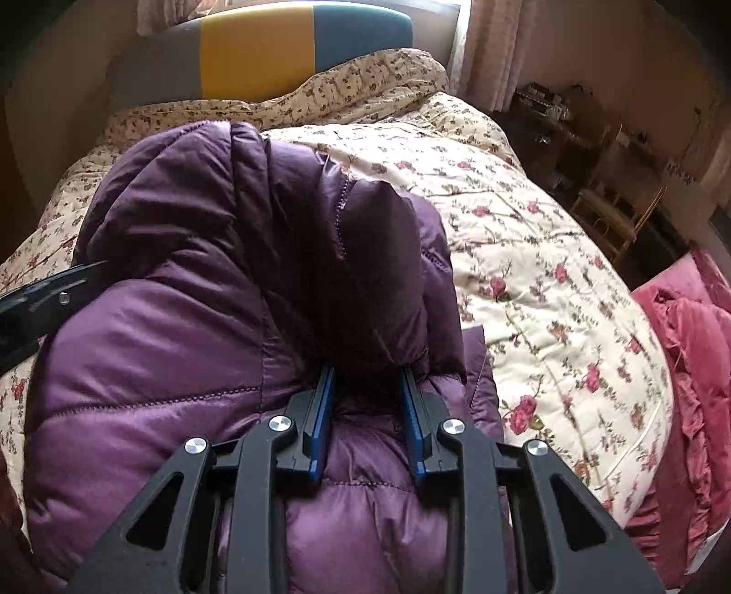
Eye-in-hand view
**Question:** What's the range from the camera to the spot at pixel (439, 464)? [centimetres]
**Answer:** 6.3cm

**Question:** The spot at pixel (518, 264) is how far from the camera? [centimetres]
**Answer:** 24.4cm

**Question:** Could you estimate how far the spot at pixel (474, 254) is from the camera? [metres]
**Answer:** 0.247m

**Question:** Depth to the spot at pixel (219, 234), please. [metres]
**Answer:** 0.096m

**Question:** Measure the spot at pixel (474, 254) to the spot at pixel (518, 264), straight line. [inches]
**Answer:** 1.9in

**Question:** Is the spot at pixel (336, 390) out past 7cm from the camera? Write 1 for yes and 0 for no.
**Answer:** 1

